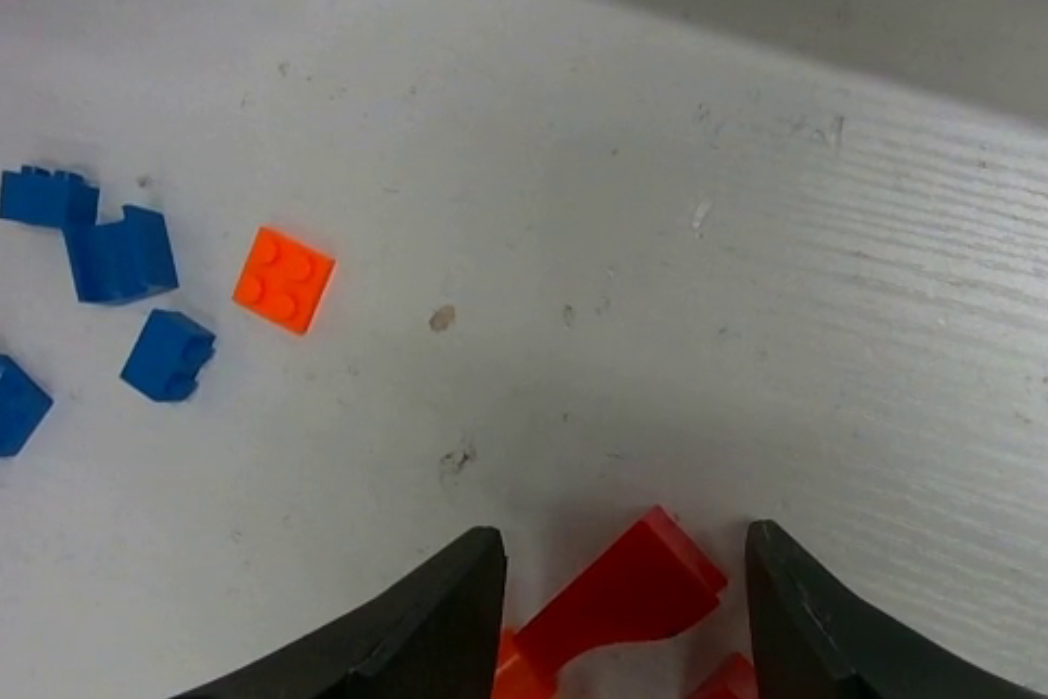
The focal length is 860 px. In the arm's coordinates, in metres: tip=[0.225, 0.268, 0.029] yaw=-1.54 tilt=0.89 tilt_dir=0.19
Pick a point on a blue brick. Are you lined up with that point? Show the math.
Blue brick: pixel (35, 198)
Going straight down, the gripper lands at: (623, 542)
Offset right in the image ≈ -0.119 m
Offset up in the image ≈ 0.068 m
Image right, in the arm's axes = (cos(yaw), sin(yaw)) = (cos(-1.54), sin(-1.54)) = (0.031, -1.000)
Image up, in the arm's axes = (-sin(yaw), cos(yaw)) = (1.000, 0.031)
Move = offset right * image right + offset up * image up = -0.119 * (0.031, -1.000) + 0.068 * (1.000, 0.031) = (0.064, 0.121) m
Target = tip + move = (0.225, 0.268) + (0.064, 0.121) = (0.289, 0.389) m
Distance to move = sqrt(0.064^2 + 0.121^2) = 0.137 m
Lined up (within 0.02 m)? 0.137 >= 0.02, so no
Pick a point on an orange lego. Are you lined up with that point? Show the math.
Orange lego: pixel (286, 275)
Going straight down, the gripper lands at: (623, 542)
Offset right in the image ≈ -0.067 m
Offset up in the image ≈ 0.050 m
Image right, in the arm's axes = (cos(yaw), sin(yaw)) = (cos(-1.54), sin(-1.54)) = (0.031, -1.000)
Image up, in the arm's axes = (-sin(yaw), cos(yaw)) = (1.000, 0.031)
Move = offset right * image right + offset up * image up = -0.067 * (0.031, -1.000) + 0.050 * (1.000, 0.031) = (0.048, 0.069) m
Target = tip + move = (0.225, 0.268) + (0.048, 0.069) = (0.273, 0.337) m
Distance to move = sqrt(0.048^2 + 0.069^2) = 0.084 m
Lined up (within 0.02 m)? 0.084 >= 0.02, so no
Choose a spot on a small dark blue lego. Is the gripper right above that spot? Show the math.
Small dark blue lego: pixel (169, 351)
Going straight down, the gripper lands at: (623, 542)
Offset right in the image ≈ -0.090 m
Offset up in the image ≈ 0.036 m
Image right, in the arm's axes = (cos(yaw), sin(yaw)) = (cos(-1.54), sin(-1.54)) = (0.031, -1.000)
Image up, in the arm's axes = (-sin(yaw), cos(yaw)) = (1.000, 0.031)
Move = offset right * image right + offset up * image up = -0.090 * (0.031, -1.000) + 0.036 * (1.000, 0.031) = (0.033, 0.091) m
Target = tip + move = (0.225, 0.268) + (0.033, 0.091) = (0.258, 0.359) m
Distance to move = sqrt(0.033^2 + 0.091^2) = 0.097 m
Lined up (within 0.02 m)? 0.097 >= 0.02, so no
